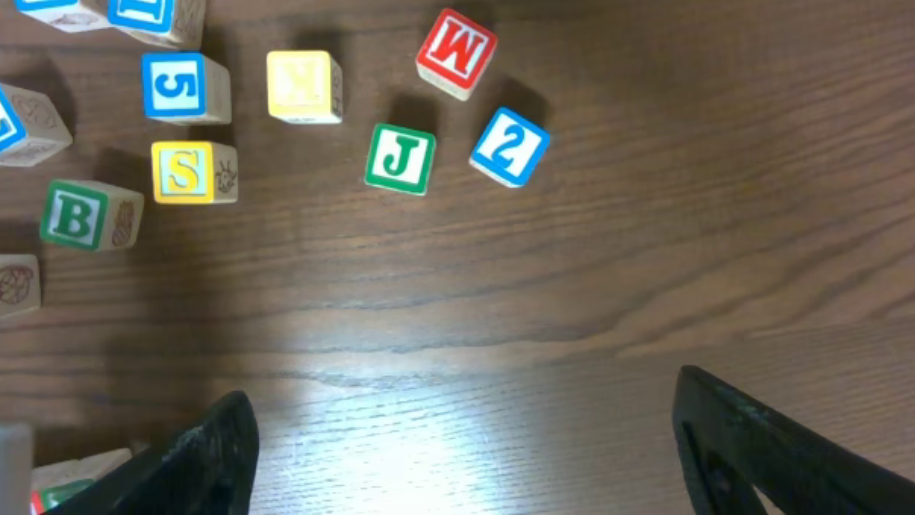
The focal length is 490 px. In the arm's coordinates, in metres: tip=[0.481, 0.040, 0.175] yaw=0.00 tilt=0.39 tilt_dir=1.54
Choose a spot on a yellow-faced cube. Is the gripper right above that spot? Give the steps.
Yellow-faced cube: pixel (303, 70)
Where the gripper would land: (445, 289)
Offset right in the picture ≈ -0.068 m
Offset up in the picture ≈ 0.110 m
Picture right, in the arm's axes = (cos(yaw), sin(yaw)) = (cos(0.00), sin(0.00)) = (1.000, 0.000)
Picture up, in the arm's axes = (-sin(yaw), cos(yaw)) = (0.000, 1.000)
Move = offset right × picture right + offset up × picture up = -0.068 × (1.000, 0.000) + 0.110 × (0.000, 1.000) = (-0.068, 0.110) m
New position = tip + move = (0.481, 0.040) + (-0.068, 0.110) = (0.413, 0.150) m
Distance to move = √((-0.068)² + 0.110²) = 0.129 m
Lined up (within 0.02 m)? 0.129 ≥ 0.02, so no
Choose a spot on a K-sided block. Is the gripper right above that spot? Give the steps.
K-sided block: pixel (20, 135)
Where the gripper would land: (445, 289)
Offset right in the picture ≈ -0.206 m
Offset up in the picture ≈ 0.079 m
Picture right, in the arm's axes = (cos(yaw), sin(yaw)) = (cos(0.00), sin(0.00)) = (1.000, 0.000)
Picture up, in the arm's axes = (-sin(yaw), cos(yaw)) = (0.000, 1.000)
Move = offset right × picture right + offset up × picture up = -0.206 × (1.000, 0.000) + 0.079 × (0.000, 1.000) = (-0.206, 0.079) m
New position = tip + move = (0.481, 0.040) + (-0.206, 0.079) = (0.275, 0.119) m
Distance to move = √((-0.206)² + 0.079²) = 0.221 m
Lined up (within 0.02 m)? 0.221 ≥ 0.02, so no
